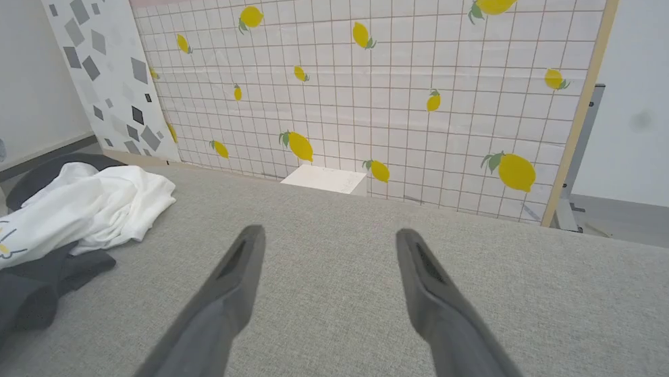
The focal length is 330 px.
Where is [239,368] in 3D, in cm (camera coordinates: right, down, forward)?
(-6.4, 12.2, 21.6)

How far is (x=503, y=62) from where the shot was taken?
2.362ft

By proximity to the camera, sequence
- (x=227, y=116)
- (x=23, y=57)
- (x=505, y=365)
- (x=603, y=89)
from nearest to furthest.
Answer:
1. (x=505, y=365)
2. (x=603, y=89)
3. (x=227, y=116)
4. (x=23, y=57)

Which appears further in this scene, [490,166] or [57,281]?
[490,166]

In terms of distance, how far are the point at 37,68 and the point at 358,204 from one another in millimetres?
2004

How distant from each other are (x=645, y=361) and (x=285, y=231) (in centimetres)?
30.1

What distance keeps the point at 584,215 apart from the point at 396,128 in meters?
0.597

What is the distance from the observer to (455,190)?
2.940 feet

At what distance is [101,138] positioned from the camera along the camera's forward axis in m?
1.518

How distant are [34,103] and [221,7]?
54.18 inches

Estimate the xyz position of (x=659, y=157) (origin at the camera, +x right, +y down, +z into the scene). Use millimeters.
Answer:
(789, -75, 820)

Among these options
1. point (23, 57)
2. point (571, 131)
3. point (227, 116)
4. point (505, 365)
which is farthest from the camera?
point (23, 57)

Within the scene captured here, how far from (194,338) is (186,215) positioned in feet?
1.220

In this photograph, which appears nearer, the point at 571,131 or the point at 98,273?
the point at 98,273

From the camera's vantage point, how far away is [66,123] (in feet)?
5.707

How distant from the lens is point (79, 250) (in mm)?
322

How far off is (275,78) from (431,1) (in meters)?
0.454

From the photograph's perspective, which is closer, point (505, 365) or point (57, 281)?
point (505, 365)

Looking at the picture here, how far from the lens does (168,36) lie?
3.493 feet

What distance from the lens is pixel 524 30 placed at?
0.680m

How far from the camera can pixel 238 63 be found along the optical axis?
3.293 feet

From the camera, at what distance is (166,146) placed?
134.2 centimetres

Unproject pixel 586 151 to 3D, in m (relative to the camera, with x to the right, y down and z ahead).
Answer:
(0.652, -0.094, 0.884)
